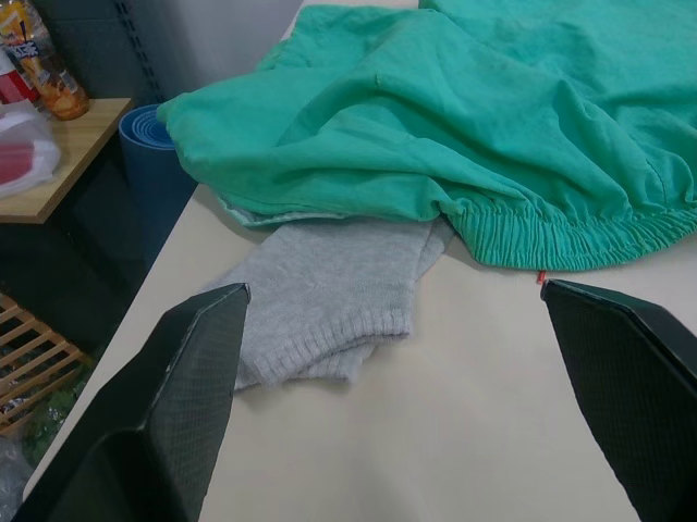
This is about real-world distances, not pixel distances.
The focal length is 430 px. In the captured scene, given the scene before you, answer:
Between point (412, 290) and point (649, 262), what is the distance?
0.124 meters

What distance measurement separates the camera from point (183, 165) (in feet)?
0.909

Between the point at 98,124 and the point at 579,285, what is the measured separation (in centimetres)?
94.6

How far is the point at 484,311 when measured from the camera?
0.200 meters

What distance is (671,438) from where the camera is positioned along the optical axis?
62 mm

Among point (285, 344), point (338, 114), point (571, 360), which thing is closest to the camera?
point (571, 360)

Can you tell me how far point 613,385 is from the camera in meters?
0.075

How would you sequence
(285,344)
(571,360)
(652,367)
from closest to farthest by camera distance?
(652,367) → (571,360) → (285,344)

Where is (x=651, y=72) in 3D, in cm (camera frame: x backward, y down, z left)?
(-27.1, -12.1, -19.4)

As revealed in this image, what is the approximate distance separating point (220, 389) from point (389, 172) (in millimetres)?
170

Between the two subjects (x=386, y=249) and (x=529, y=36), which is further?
(x=529, y=36)

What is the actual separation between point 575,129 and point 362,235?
0.433ft

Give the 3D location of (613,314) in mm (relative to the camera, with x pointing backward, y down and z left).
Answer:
(-75, 10, -46)

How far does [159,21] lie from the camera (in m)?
0.820

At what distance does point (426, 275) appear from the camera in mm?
216

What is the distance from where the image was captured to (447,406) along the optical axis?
0.561 feet

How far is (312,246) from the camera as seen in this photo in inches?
8.89

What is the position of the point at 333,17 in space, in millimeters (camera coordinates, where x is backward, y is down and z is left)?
(-426, -243, 15)

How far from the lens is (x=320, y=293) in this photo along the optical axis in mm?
196

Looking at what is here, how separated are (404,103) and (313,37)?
0.699ft

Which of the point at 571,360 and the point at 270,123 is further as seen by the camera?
the point at 270,123

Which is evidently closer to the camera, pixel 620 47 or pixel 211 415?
pixel 211 415

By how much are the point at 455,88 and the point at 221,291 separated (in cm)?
20.8
